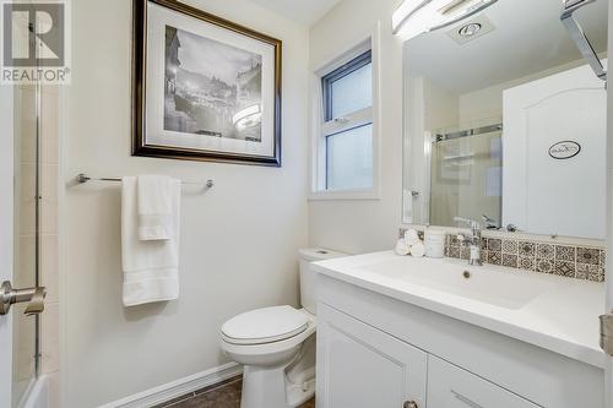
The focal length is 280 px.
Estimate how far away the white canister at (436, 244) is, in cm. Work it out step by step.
Opposite edges: (434, 227), (434, 258)
True span ≈ 13.0 cm
Apparent span = 258 - 227 = 31 px
Depth = focal length · true span / apparent span = 280 · 13.0 / 31 = 117.4 cm
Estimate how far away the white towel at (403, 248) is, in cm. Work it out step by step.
Opposite edges: (401, 238), (401, 255)
True span ≈ 7.8 cm
Apparent span = 255 - 238 = 17 px
Depth = focal length · true span / apparent span = 280 · 7.8 / 17 = 128.5 cm
